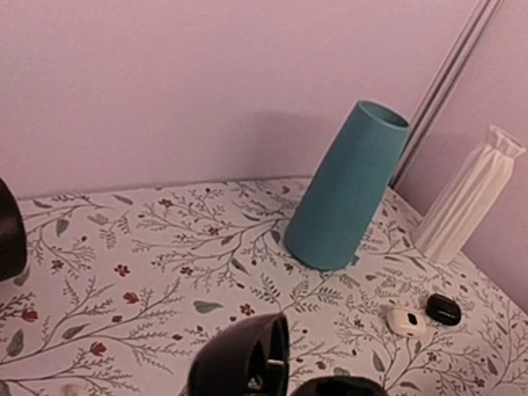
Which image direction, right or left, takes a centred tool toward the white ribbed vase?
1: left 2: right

2

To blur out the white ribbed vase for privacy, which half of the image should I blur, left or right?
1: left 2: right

2

